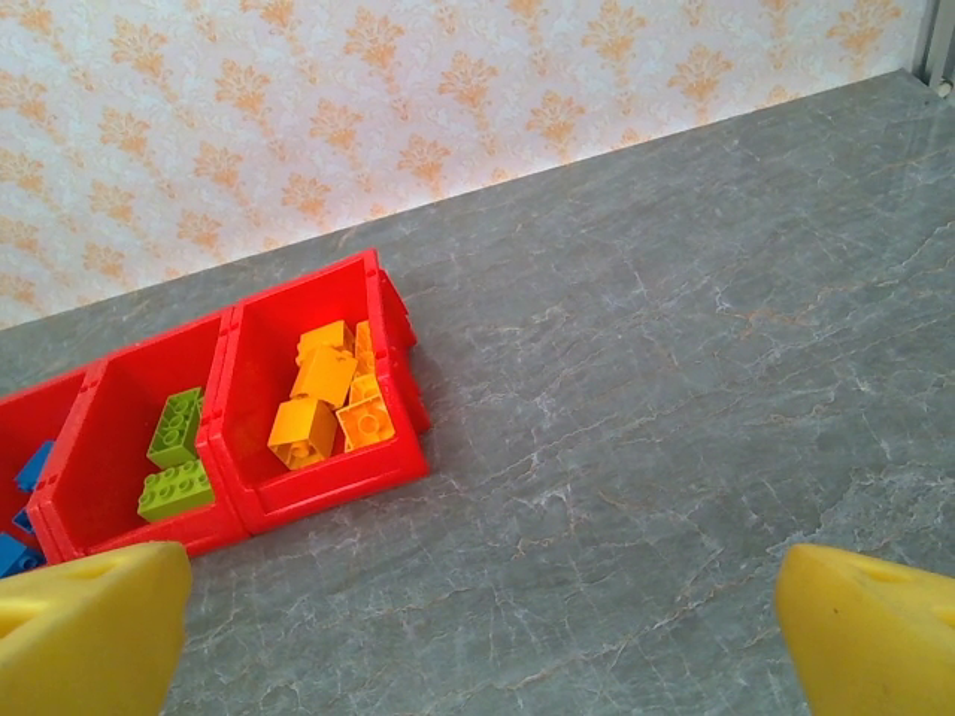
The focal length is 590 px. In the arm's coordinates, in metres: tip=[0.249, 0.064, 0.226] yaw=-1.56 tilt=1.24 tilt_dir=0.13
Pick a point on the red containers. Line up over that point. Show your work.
Red containers: pixel (321, 478)
Where the gripper would land: below the image
Gap right in the image: about -0.165 m
Gap up in the image: about 0.153 m
Image right, in the arm's axes = (cos(yaw), sin(yaw)) = (cos(-1.56), sin(-1.56)) = (0.011, -1.000)
Image up, in the arm's axes = (-sin(yaw), cos(yaw)) = (1.000, 0.011)
Move = gap right * image right + gap up * image up = -0.165 * (0.011, -1.000) + 0.153 * (1.000, 0.011) = (0.151, 0.167) m
New position = tip + move = (0.249, 0.064) + (0.151, 0.167) = (0.400, 0.231) m
Length of the move = sqrt(0.151^2 + 0.167^2) = 0.225 m
Lined up before moving (within 0.02 m)? 0.225 >= 0.02, so no
